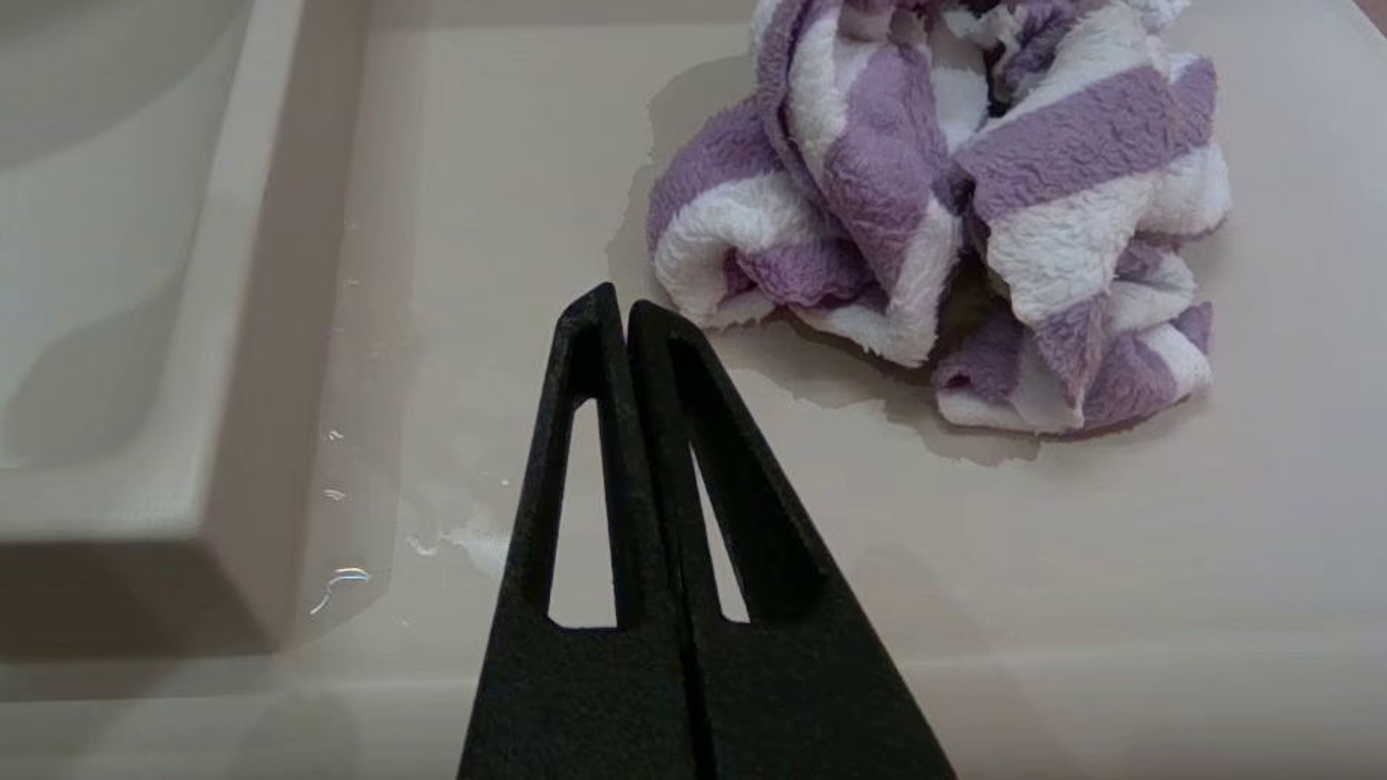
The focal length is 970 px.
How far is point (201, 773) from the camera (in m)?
0.204
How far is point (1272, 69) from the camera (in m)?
0.318
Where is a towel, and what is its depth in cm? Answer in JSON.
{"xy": [949, 166], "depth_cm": 23.0}
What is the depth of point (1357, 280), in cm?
26.7
